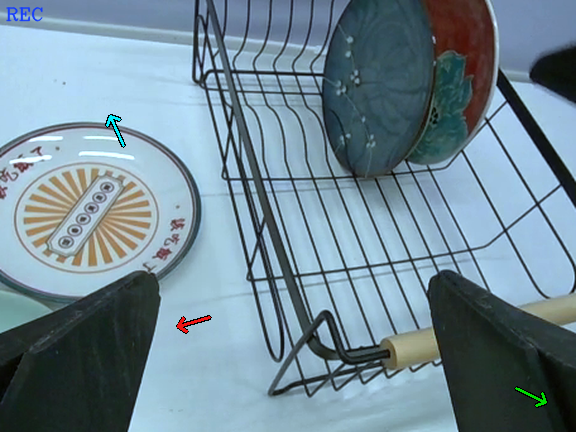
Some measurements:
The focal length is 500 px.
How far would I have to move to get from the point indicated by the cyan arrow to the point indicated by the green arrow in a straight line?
~0.545 meters

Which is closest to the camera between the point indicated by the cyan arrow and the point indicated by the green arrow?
the point indicated by the green arrow

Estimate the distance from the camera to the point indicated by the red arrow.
~0.436 meters

